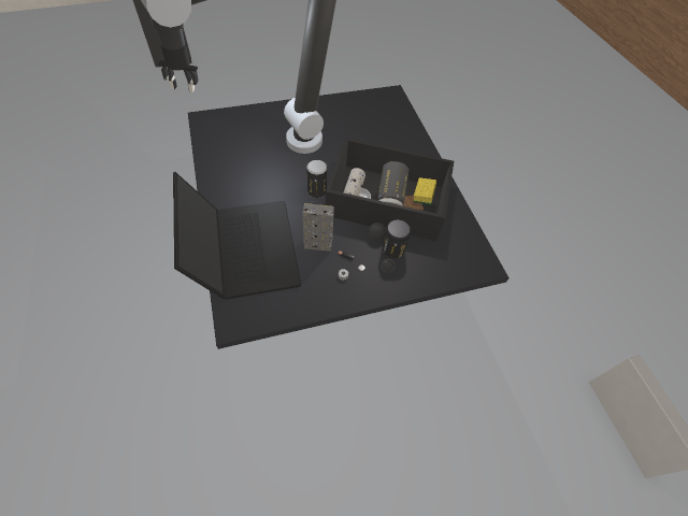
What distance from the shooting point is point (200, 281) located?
116.2 centimetres

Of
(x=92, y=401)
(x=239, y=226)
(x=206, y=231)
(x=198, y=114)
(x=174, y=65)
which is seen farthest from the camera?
(x=92, y=401)

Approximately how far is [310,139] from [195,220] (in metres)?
0.568

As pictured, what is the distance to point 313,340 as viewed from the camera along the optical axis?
82.22 inches

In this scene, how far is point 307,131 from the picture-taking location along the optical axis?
154.3 centimetres

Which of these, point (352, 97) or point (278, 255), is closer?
point (278, 255)

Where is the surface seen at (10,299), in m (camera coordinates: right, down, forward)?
(-1.648, 0.204, 2.129)

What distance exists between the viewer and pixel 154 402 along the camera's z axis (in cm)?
189.0

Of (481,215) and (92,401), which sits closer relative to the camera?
(92,401)

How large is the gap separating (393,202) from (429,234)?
6.39 inches

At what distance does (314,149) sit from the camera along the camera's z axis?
1.614m

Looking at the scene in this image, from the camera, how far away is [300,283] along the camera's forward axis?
1292 mm

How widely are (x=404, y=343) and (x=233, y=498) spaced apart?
989 mm

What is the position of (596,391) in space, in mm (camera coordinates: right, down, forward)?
(1170, 621, 2000)

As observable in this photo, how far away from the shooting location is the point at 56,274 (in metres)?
2.218

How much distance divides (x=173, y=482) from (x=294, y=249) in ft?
3.681

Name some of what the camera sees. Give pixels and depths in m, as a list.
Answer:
- can [355, 182]: 1.445 m
- box [317, 227]: 1.278 m
- sponge [425, 190]: 1.404 m

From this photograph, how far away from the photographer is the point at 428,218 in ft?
4.396
